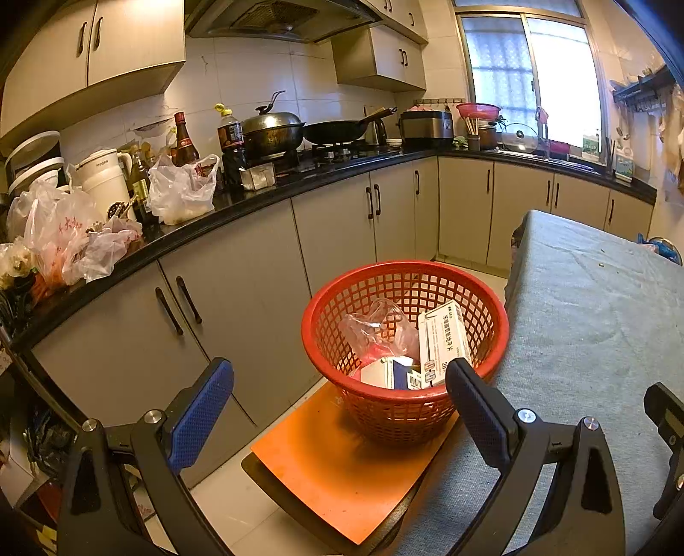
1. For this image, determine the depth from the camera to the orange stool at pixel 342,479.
11 inches from the camera.
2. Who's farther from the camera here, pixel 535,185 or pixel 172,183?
pixel 535,185
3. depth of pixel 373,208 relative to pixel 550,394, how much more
by 35 inches
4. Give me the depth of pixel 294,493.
The depth is 10 inches.
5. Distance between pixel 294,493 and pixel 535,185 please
They're about 65 inches apart.
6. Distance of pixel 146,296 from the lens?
About 18 inches.
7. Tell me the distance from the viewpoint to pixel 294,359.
It's roughly 35 inches from the lens.
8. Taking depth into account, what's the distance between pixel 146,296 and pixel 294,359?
Approximately 22 inches.
